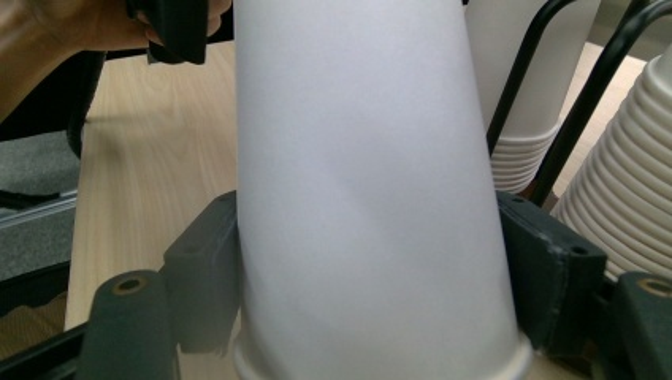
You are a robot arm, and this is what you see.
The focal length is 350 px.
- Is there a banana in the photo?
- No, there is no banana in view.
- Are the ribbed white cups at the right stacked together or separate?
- They are stacked together.
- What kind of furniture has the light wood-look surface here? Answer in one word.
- Table
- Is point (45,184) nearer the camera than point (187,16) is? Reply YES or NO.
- NO
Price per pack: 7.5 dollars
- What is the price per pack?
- The price per pack is 7.5 dollars.
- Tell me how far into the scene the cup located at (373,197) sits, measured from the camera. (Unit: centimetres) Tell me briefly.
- Depth: 5.6cm.
